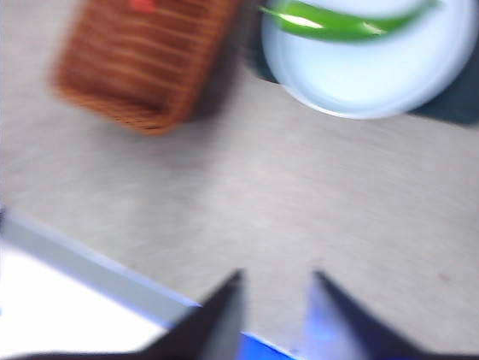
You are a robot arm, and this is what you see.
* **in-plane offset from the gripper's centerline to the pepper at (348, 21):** right: 7.1 cm / up: 10.2 cm
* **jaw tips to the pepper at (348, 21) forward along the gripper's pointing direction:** 31.0 cm
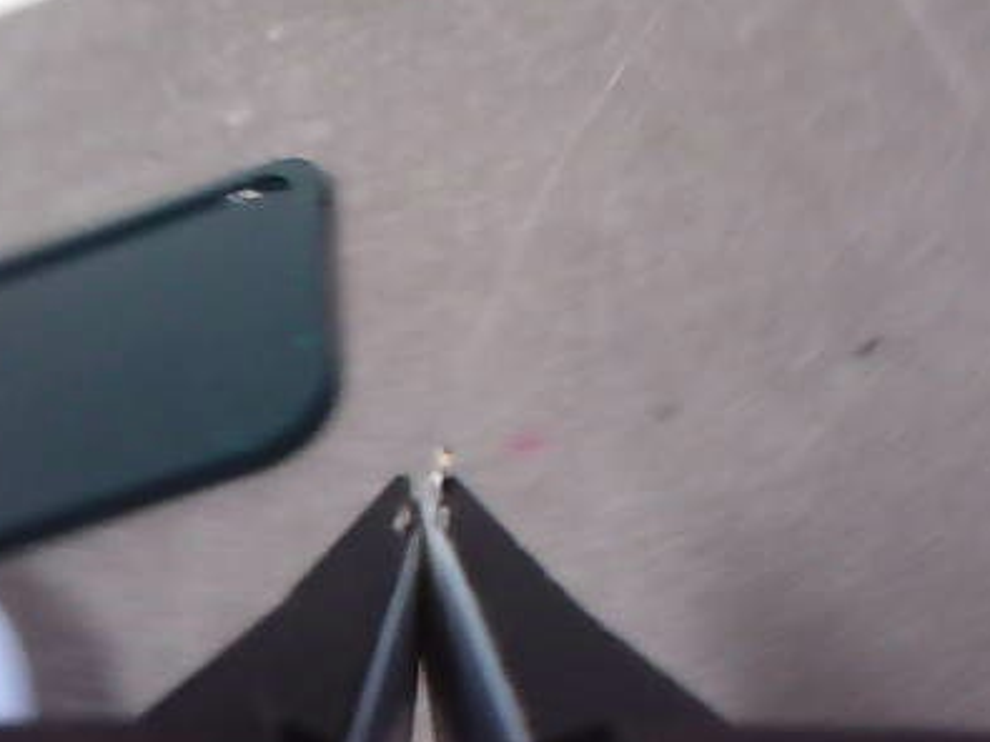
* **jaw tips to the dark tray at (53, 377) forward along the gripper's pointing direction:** 23.6 cm
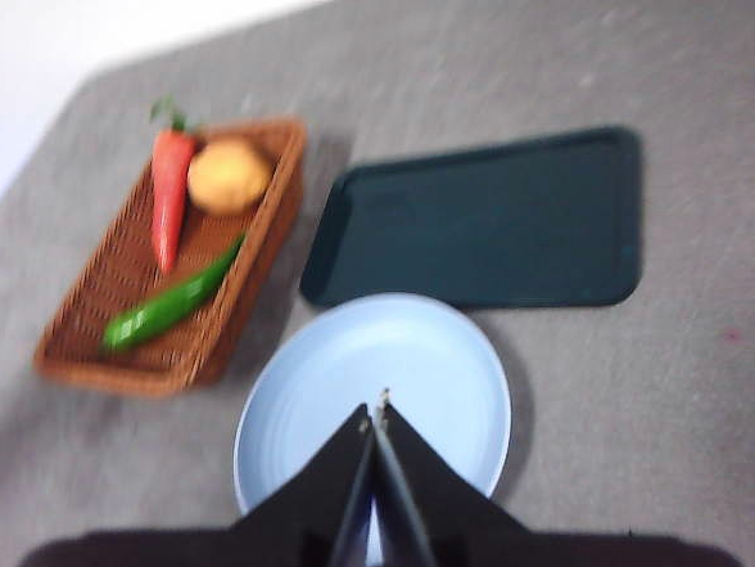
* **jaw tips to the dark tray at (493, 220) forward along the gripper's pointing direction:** 33.5 cm
